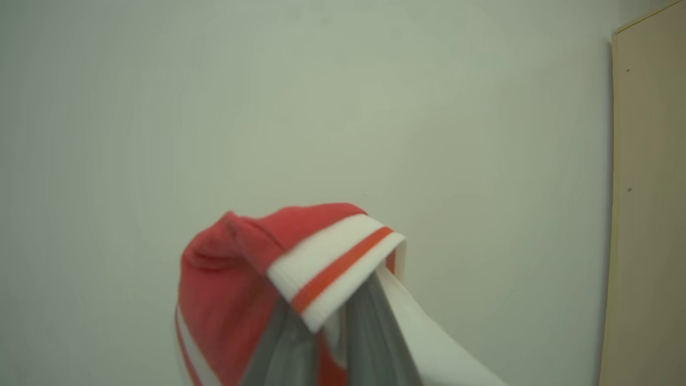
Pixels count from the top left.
<question>Is the camera more than 100 cm away from the surface at (539, 74)?</question>
<answer>no</answer>
<question>Judge whether the surface at (497, 40) lies more than 100 cm away from the camera.</question>
<answer>no</answer>
<question>Camera-to-surface at (98, 274) range (cm)? Just the number.</question>
<answer>48.4</answer>
<question>Say the depth of the surface at (572, 113). Measure in cm. Just the number.</question>
<answer>72.4</answer>
